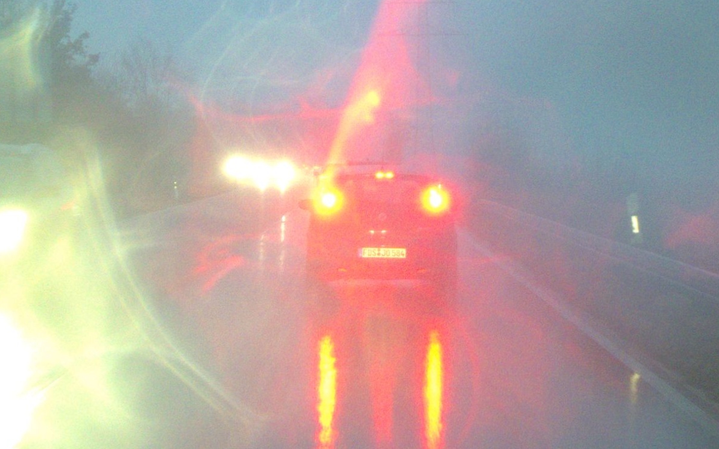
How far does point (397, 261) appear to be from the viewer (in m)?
21.6

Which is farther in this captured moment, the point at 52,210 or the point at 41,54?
the point at 41,54

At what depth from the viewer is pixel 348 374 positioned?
21543 millimetres

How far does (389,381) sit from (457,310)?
1.02m

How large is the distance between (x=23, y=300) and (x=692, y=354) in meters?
9.66

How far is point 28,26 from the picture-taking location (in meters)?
46.3

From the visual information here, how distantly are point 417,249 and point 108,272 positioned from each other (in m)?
3.72

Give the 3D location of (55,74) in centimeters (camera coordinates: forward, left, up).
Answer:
(4637, 681, 334)

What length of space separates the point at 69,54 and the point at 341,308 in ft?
85.8

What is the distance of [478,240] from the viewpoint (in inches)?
853

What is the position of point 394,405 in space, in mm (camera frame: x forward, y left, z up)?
(21685, -364, -1881)

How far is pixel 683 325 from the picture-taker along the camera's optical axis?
18.7 m

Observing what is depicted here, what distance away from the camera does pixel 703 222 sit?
2212cm

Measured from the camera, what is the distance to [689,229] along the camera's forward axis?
22083mm

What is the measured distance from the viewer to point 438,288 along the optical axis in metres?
21.6

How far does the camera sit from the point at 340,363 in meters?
21.4

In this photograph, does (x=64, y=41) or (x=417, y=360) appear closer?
(x=417, y=360)

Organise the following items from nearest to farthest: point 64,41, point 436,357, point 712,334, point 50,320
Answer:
point 712,334
point 436,357
point 50,320
point 64,41

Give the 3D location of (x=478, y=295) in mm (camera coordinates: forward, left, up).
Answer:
(21554, -1237, -740)

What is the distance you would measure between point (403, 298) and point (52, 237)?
14.0 feet

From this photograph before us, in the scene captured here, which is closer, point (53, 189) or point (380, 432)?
point (380, 432)

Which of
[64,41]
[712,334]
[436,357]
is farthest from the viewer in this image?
[64,41]

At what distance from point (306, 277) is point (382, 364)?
1198 mm
